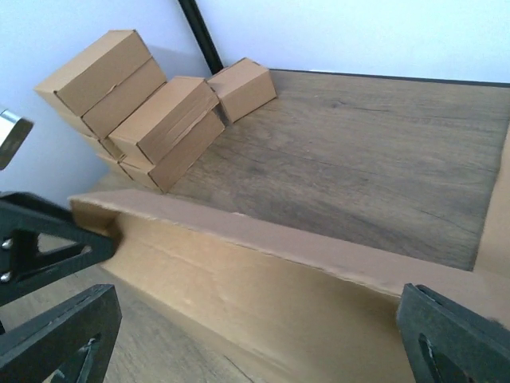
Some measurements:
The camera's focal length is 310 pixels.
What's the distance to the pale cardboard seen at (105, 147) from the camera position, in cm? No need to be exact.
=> Roughly 56 centimetres.
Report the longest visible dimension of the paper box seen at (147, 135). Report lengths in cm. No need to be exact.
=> Roughly 20 centimetres.
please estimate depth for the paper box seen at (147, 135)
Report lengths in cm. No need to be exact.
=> Roughly 51 centimetres.
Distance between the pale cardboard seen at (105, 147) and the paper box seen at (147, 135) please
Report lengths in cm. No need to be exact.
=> Roughly 11 centimetres.
